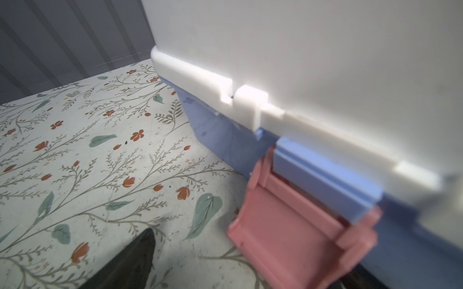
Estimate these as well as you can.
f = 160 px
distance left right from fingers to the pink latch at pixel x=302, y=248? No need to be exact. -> About 3 centimeters right.
